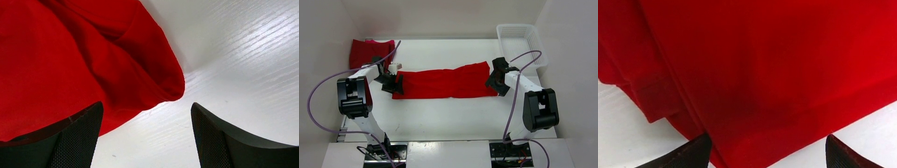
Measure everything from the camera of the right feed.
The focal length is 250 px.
how much do we shift the wrist sideways to center the fingers on the bright red t-shirt at (795,50)
Give it in millimetres.
Answer:
That's 17 mm right.
What advance is still needed to bring the fingertips level with the bright red t-shirt at (795,50), in millimetres?
Answer:
The bright red t-shirt at (795,50) is 33 mm ahead.
